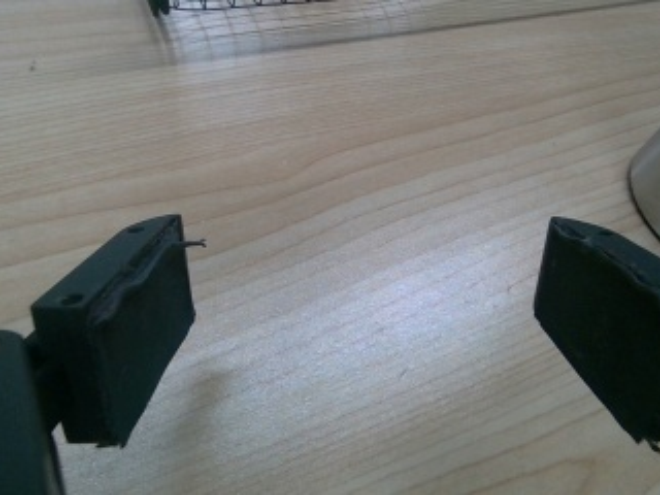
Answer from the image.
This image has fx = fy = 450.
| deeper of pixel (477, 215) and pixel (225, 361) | pixel (477, 215) |
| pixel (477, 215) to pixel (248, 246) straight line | 3.3 inches |
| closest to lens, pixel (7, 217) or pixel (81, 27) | pixel (7, 217) |
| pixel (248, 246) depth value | 5.8 inches |
